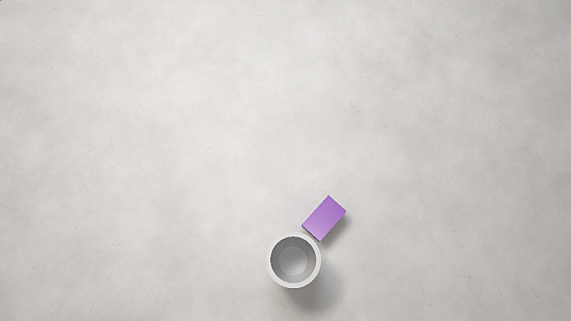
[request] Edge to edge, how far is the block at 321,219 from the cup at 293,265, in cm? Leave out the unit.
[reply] 0.9
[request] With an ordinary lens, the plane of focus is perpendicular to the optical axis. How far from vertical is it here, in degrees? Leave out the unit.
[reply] 78
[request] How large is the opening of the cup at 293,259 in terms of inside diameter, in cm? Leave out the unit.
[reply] 4.6
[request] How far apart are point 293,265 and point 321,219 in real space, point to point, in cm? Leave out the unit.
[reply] 6.0
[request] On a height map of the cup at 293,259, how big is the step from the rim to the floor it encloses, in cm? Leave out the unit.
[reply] 5.3
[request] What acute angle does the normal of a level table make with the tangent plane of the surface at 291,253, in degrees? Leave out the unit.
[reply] 90
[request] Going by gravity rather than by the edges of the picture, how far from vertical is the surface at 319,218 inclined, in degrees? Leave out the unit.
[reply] 90
